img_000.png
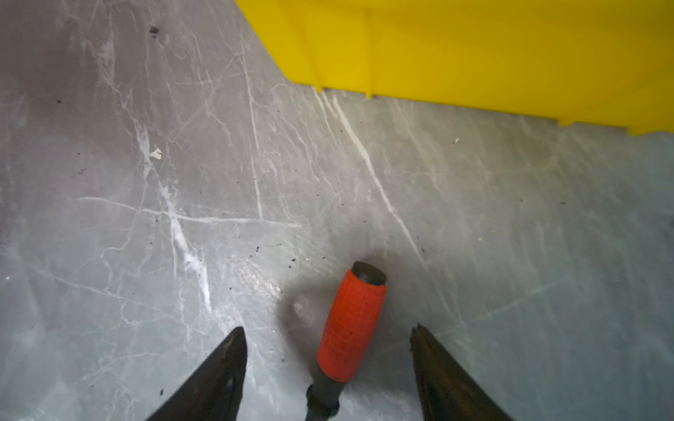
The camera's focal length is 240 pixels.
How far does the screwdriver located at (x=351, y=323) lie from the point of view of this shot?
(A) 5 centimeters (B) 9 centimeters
(B)
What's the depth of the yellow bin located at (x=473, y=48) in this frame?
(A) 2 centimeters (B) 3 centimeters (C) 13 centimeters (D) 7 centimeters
(D)
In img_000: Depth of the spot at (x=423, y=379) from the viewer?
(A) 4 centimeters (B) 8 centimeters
(B)
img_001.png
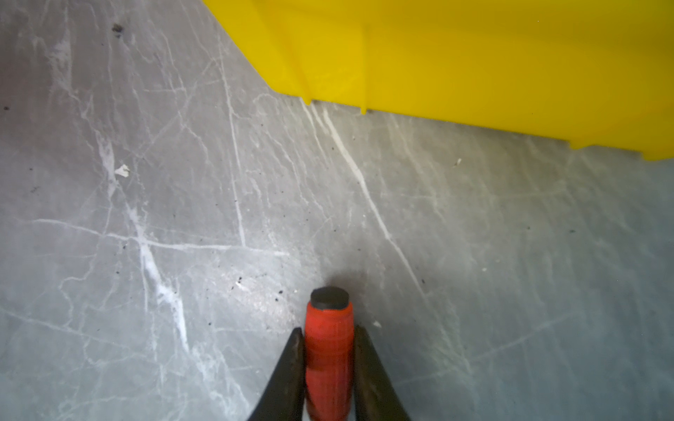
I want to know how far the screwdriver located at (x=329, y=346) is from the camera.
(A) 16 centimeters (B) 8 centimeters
(B)
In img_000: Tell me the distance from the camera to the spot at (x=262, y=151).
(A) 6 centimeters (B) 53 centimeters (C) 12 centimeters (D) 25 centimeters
(C)
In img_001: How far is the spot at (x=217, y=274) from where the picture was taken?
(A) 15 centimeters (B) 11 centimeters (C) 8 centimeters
(B)
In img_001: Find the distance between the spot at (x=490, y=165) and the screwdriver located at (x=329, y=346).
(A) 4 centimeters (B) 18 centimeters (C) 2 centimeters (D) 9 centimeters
(D)
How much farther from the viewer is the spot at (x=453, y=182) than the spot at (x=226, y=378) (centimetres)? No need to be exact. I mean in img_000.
3 centimeters.
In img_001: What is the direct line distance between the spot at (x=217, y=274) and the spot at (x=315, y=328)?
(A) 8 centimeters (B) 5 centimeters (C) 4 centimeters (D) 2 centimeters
(B)
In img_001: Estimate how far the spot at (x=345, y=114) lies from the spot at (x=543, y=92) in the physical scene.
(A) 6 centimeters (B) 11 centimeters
(A)
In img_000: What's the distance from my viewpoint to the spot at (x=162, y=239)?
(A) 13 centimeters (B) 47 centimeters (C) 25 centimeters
(A)
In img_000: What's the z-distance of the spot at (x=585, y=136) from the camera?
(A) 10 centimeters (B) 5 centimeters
(A)
